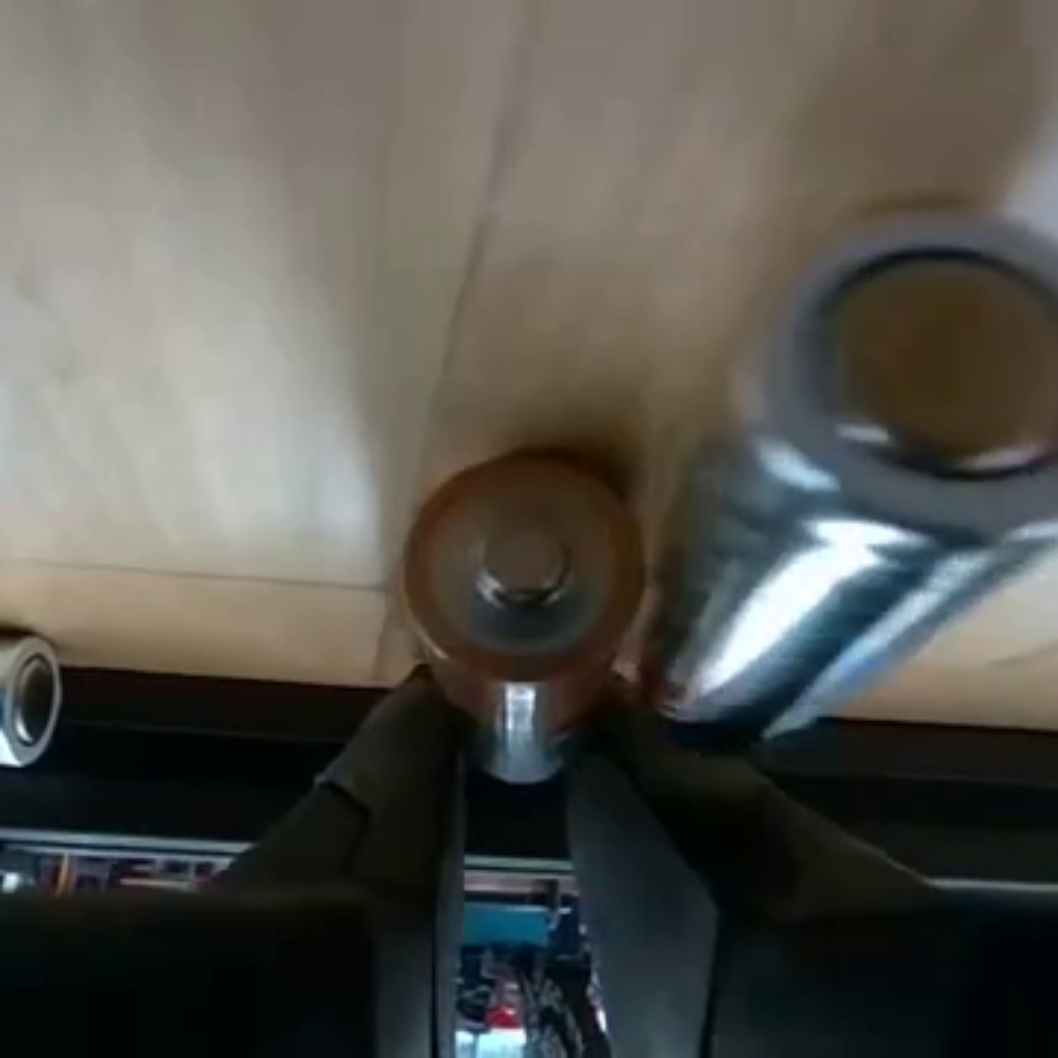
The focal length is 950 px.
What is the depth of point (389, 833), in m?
0.066
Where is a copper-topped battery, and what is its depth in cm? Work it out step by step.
Pixel: (524, 568)
Endpoints: (431, 660), (641, 555)
Size in pixels = √((641 - 431)² + (660 - 555)²) = 235 px
True size ≈ 1.7 cm
Distance = focal length × true size / size in pixels = 950 × 1.7 / 235 = 6.9 cm
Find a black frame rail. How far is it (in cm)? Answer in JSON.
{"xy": [186, 759], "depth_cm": 12.0}
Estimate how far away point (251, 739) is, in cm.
12.1
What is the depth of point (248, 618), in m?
0.099
